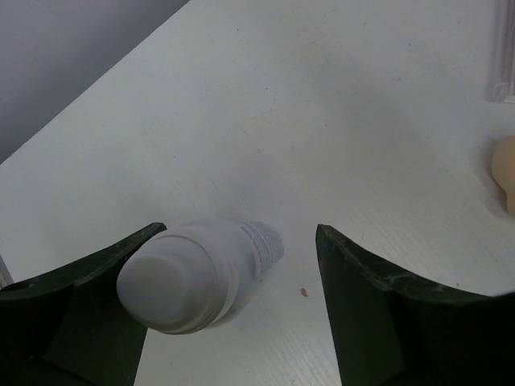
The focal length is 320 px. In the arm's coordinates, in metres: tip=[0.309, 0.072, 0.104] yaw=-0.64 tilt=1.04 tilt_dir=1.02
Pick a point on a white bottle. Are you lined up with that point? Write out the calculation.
White bottle: at (191, 275)
Going straight down, the gripper lands at: (240, 231)
Error right in the image ≈ -0.003 m
Error up in the image ≈ -0.015 m
Image right, in the arm's axes = (cos(yaw), sin(yaw)) = (cos(-0.64), sin(-0.64)) = (0.802, -0.597)
Image up, in the arm's axes = (-sin(yaw), cos(yaw)) = (0.597, 0.802)
Move = error right · image right + error up · image up = -0.003 · (0.802, -0.597) + (-0.015) · (0.597, 0.802) = (-0.011, -0.010) m
Goal = tip + move = (0.309, 0.072) + (-0.011, -0.010) = (0.298, 0.062) m
Length of the move = √((-0.011)² + (-0.010)²) = 0.015 m
Lined up (within 0.02 m)? 0.015 < 0.02, so yes
